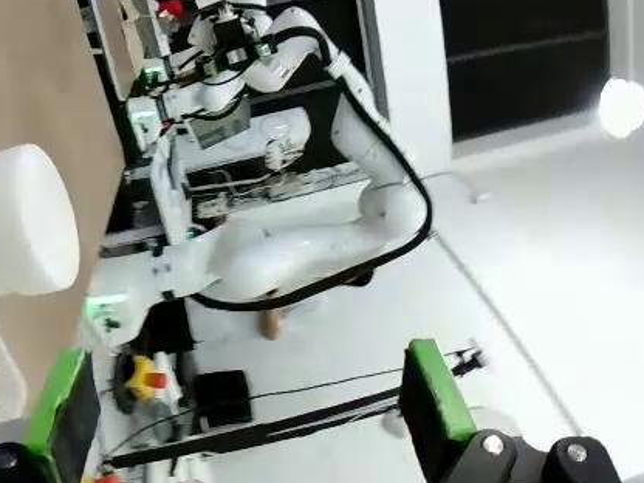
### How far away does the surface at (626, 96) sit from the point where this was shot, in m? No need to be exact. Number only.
3.0

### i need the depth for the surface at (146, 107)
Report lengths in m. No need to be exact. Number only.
2.1

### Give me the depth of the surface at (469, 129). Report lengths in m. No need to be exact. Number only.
5.6

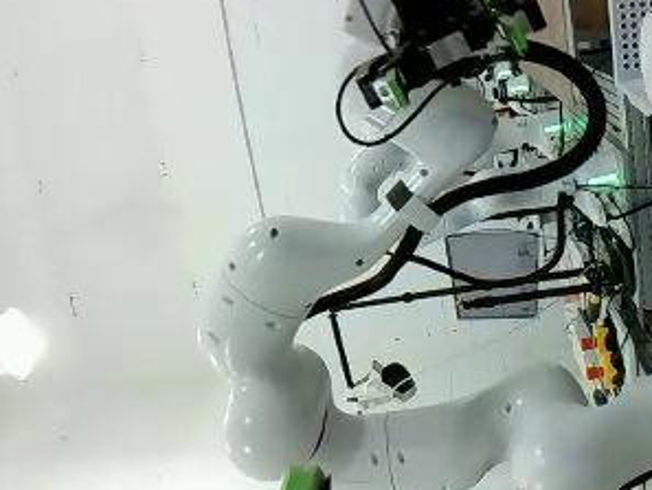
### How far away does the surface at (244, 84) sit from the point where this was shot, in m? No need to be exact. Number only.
4.6

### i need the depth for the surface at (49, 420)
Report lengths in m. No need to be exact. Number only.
4.9

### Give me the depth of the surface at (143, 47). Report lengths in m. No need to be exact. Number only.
4.6

